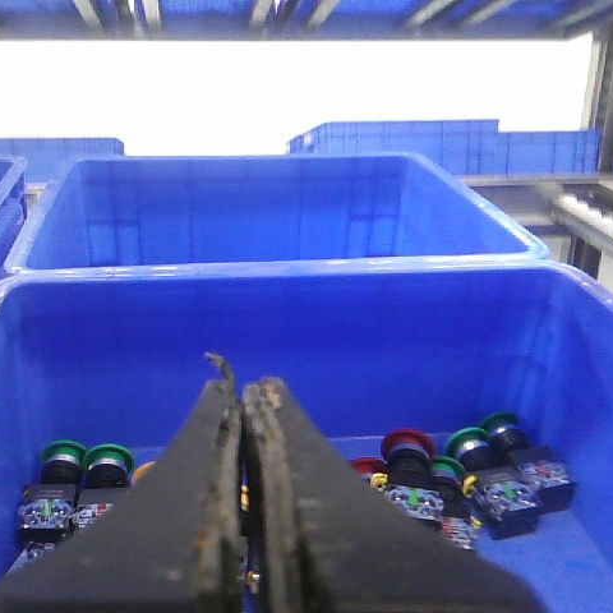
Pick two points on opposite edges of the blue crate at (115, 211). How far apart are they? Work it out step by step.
Actual span: about 42.5 cm
Edges: (32, 215), (489, 203)
Span in the image = sqrt((489 - 32)^2 + (215 - 203)^2) = 457 px
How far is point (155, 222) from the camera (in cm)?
77.5
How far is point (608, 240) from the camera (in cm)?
103.8
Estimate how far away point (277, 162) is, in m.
0.761
